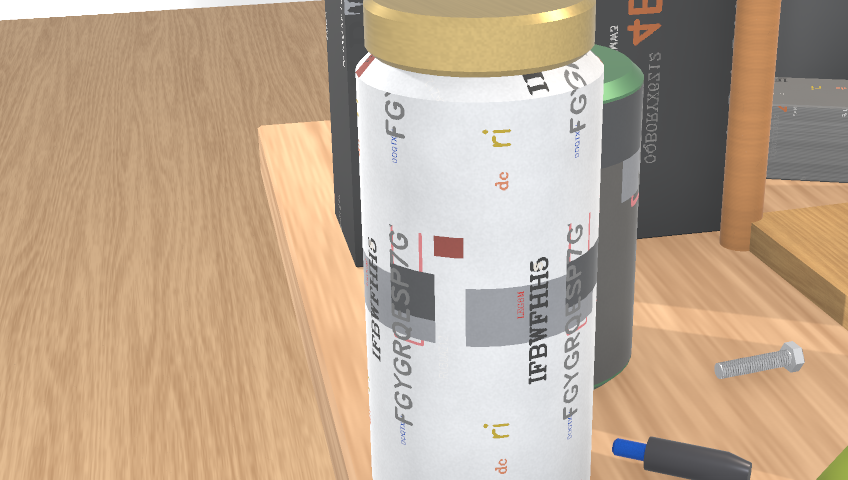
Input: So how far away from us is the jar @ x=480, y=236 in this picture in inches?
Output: About 13.4 inches.
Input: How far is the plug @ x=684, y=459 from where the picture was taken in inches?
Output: About 15.9 inches.
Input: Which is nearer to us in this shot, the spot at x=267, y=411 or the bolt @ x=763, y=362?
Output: The bolt @ x=763, y=362.
